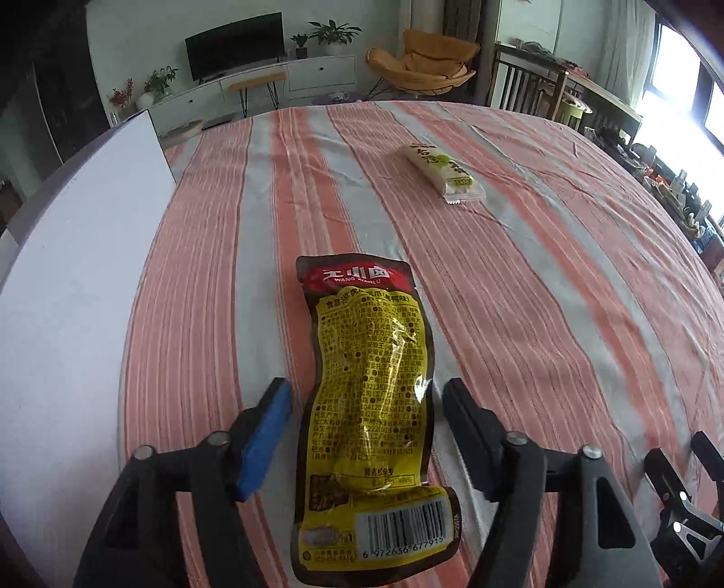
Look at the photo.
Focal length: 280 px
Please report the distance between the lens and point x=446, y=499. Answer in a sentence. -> The distance between the lens and point x=446, y=499 is 8.0 cm.
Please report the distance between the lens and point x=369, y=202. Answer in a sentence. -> The distance between the lens and point x=369, y=202 is 19.7 cm.
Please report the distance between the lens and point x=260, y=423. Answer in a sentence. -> The distance between the lens and point x=260, y=423 is 8.3 cm.
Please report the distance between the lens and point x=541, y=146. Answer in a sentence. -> The distance between the lens and point x=541, y=146 is 30.2 cm.
